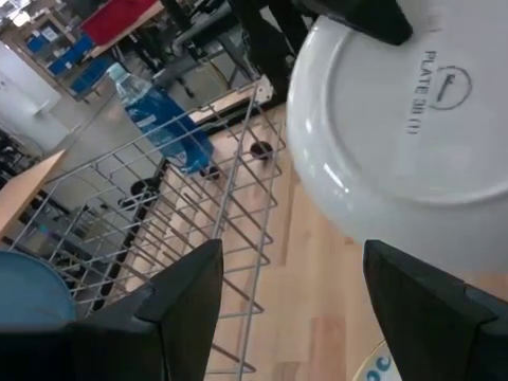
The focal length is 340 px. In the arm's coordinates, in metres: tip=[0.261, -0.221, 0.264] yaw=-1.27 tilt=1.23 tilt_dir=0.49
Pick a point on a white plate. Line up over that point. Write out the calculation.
White plate: pixel (451, 127)
Going straight down, the gripper lands: below the picture
Error right in the picture: about 0.076 m
Error up in the picture: about 0.094 m
Picture right, in the arm's axes = (cos(yaw), sin(yaw)) = (cos(-1.27), sin(-1.27)) = (0.296, -0.955)
Picture up, in the arm's axes = (-sin(yaw), cos(yaw)) = (0.955, 0.296)
Move = error right * picture right + error up * picture up = 0.076 * (0.296, -0.955) + 0.094 * (0.955, 0.296) = (0.112, -0.045) m
Goal = tip + move = (0.261, -0.221) + (0.112, -0.045) = (0.373, -0.266) m
Distance to move = sqrt(0.112^2 + (-0.045)^2) = 0.121 m
Lined up already (within 0.02 m)? 0.121 >= 0.02, so no
